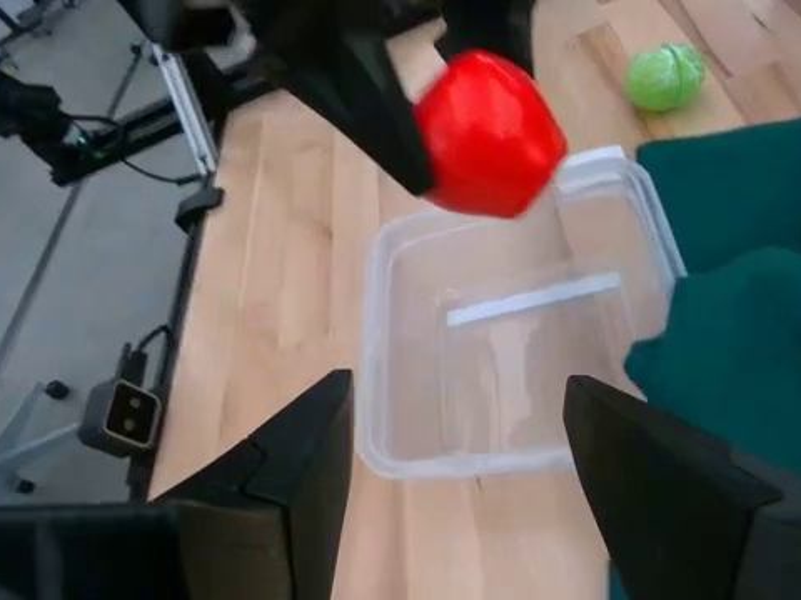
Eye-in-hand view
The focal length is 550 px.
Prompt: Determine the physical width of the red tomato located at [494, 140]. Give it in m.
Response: I'd say 0.053 meters.

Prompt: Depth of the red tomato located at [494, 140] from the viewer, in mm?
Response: Estimated at 186 millimeters.

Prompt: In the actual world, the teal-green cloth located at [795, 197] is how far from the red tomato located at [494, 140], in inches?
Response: The distance is about 9.6 inches.

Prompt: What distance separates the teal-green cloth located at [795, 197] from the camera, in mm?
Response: It's about 321 millimeters away.

